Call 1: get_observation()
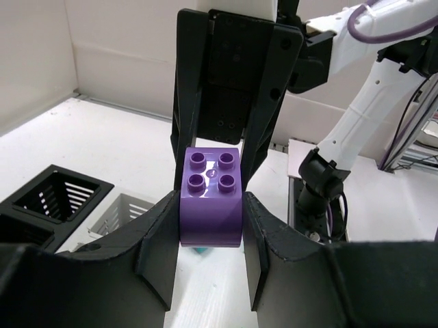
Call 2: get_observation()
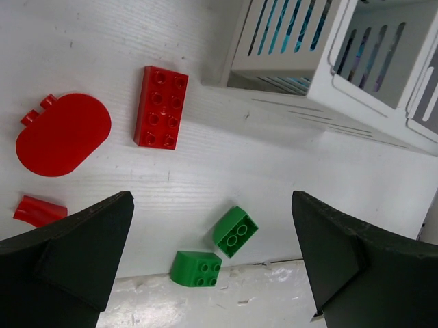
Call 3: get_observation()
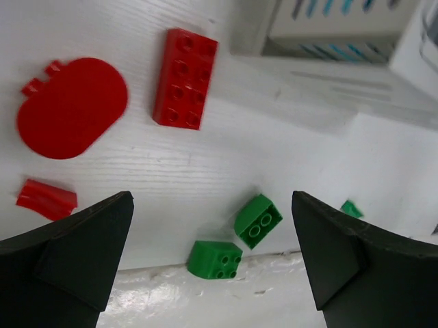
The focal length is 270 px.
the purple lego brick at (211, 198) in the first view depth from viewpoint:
13.4 centimeters
